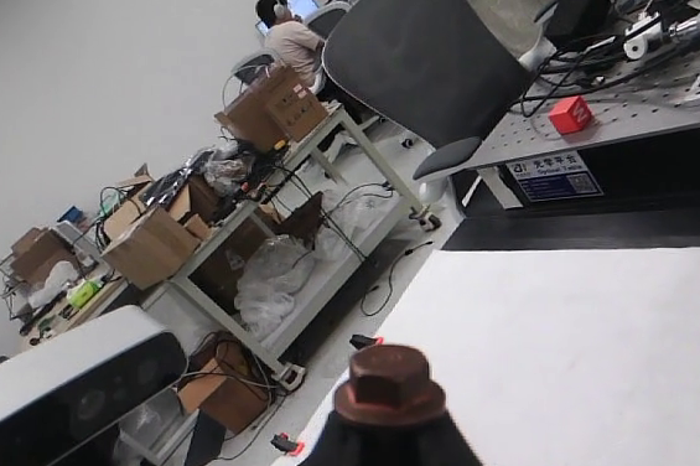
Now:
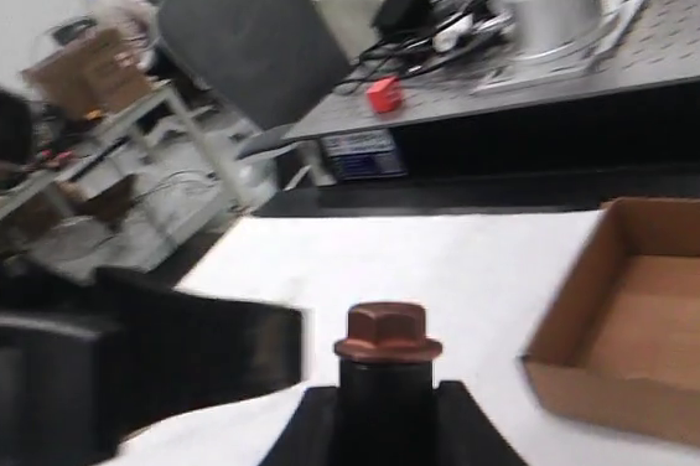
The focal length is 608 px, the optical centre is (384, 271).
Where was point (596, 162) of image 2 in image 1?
out of view
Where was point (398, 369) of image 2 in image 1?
moved
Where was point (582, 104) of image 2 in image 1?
out of view
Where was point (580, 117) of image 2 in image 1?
out of view
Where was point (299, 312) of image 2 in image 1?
moved
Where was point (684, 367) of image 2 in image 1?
out of view
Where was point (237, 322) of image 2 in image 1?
moved
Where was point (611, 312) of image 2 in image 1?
out of view
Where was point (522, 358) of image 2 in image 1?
out of view
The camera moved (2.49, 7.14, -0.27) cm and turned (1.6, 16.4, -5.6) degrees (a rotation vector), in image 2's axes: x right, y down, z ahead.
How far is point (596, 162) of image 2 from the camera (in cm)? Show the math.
Match in image 1: out of view, so can't triangulate
Depth ≈ 60.6 cm
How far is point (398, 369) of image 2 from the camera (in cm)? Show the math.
Match in image 1: it moved, so can't triangulate
Depth ≈ 10.4 cm
